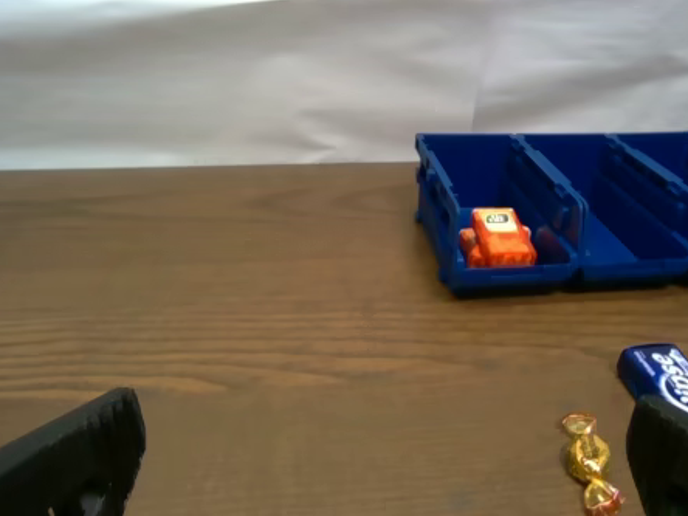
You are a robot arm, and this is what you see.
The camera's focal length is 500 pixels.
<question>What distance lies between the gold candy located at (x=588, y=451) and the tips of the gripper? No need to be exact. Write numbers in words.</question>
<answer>Two hundred twenty-five millimetres</answer>
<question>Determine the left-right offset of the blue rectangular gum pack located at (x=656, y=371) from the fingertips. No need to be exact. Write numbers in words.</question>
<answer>Right one hundred sixty-one millimetres</answer>
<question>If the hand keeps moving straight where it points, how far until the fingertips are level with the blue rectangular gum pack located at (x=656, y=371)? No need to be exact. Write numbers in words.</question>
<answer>One hundred seventy-eight millimetres</answer>
